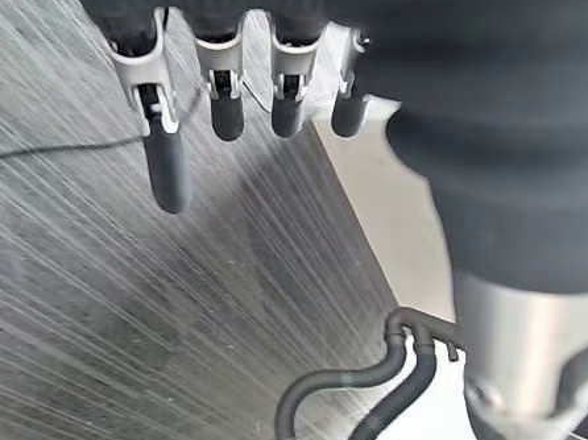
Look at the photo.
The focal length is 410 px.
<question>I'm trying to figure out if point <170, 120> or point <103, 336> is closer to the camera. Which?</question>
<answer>Point <170, 120></answer>
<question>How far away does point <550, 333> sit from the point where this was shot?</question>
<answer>6.1 centimeters</answer>
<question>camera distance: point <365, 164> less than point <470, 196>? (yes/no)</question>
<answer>No</answer>
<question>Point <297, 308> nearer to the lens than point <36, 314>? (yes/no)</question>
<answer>No</answer>
